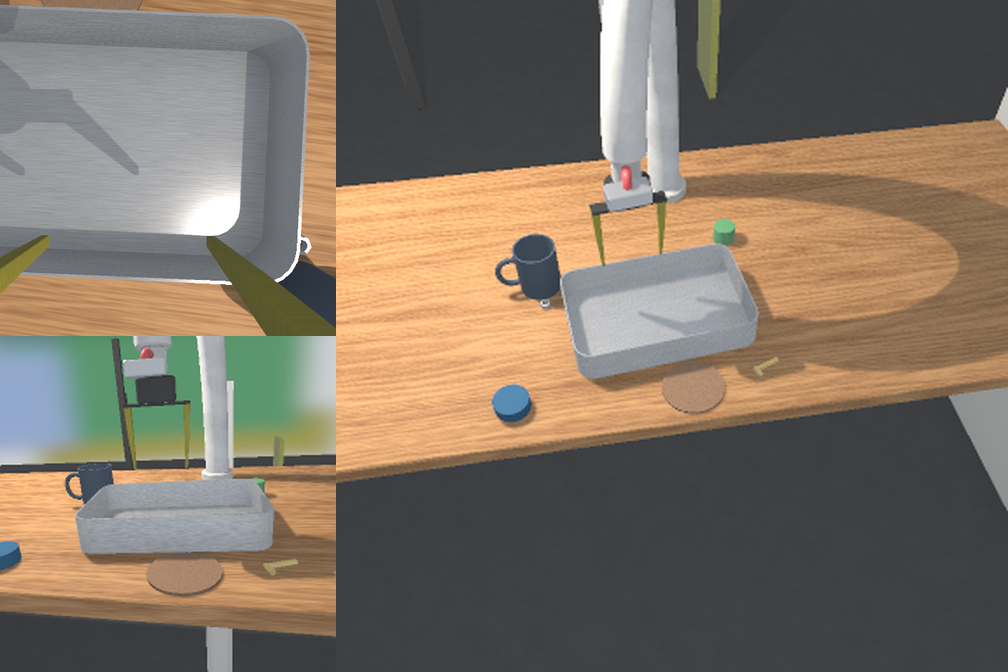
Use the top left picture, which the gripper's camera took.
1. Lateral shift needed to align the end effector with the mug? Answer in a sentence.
Laterally, the mug lies away from the gripper tips by 13.9 cm to the right.
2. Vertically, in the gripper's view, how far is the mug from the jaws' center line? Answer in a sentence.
According to the wrist camera, the mug sits relative to the claw's center line at 4.9 cm down.
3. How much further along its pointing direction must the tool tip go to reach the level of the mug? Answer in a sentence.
Measured along the approach axis, the fingertips are short of the mug by 2.9 cm.
